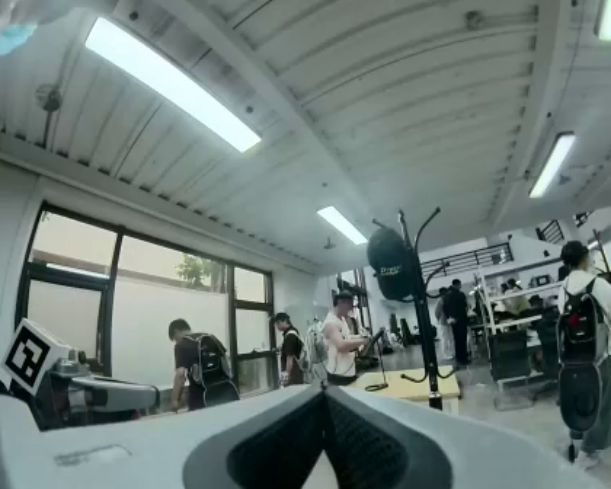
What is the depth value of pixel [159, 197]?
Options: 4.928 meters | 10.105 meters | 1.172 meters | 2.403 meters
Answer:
2.403 meters
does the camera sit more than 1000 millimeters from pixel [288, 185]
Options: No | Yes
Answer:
Yes
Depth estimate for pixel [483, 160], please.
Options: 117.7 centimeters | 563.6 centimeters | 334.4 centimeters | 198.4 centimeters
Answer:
198.4 centimeters
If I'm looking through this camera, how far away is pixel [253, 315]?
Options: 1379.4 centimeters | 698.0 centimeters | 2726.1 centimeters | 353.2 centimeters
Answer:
353.2 centimeters
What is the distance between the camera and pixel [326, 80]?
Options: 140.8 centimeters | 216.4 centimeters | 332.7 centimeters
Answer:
140.8 centimeters
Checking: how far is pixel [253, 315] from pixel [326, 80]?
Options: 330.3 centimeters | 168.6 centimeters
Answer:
330.3 centimeters
